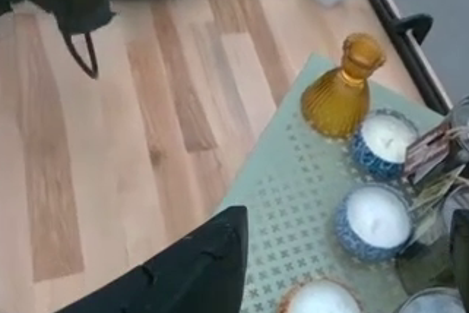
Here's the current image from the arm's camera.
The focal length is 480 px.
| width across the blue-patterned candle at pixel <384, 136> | 48 millimeters |
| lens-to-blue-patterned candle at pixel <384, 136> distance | 428 millimeters |
